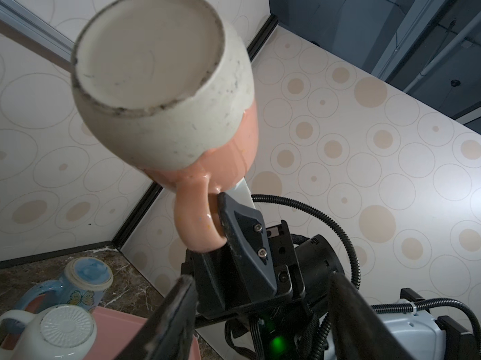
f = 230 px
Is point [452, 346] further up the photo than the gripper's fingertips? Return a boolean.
false
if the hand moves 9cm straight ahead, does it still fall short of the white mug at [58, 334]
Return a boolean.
true
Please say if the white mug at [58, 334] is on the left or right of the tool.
left
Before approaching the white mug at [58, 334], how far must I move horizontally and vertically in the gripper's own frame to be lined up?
left: 29.9cm, down: 28.2cm
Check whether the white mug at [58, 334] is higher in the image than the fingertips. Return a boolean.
false
